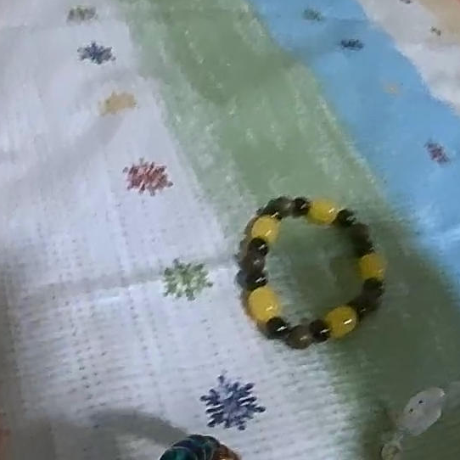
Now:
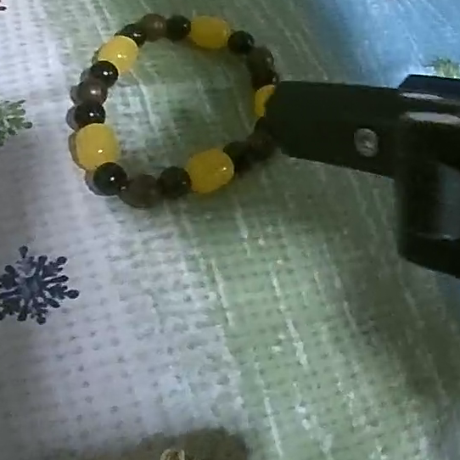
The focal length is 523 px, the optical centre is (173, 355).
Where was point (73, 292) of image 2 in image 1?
[261, 408]
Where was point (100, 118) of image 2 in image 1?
[264, 282]
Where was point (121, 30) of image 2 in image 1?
[262, 210]
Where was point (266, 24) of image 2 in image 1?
[356, 198]
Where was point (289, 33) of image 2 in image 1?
[375, 206]
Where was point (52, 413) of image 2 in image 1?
out of view
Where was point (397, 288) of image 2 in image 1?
out of view
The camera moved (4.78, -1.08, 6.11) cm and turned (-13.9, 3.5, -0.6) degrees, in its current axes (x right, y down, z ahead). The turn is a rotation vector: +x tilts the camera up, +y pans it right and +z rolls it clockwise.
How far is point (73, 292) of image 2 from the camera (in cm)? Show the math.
In image 1: (261, 408)
Lens distortion: small
With the camera's turn undone = (261, 408) rotated by (13.9, -3.5, 0.6) degrees = (229, 281)
Disparity in x = 229 - 73 = 156 px
Pixels from centre = 229 - 173 = 56 px
Depth = (focal length * move right - pixels from centre * move ahead) / disparity = (523 * 4.78 - 56 * 6.11) / 156 = (2499.94 - 342.16) / 156 = 2157.78 / 156 = 13.8 cm
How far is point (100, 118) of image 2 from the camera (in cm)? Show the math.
In image 1: (264, 282)
Lens distortion: too large to triangulate
Estimated depth: about 14.7 cm
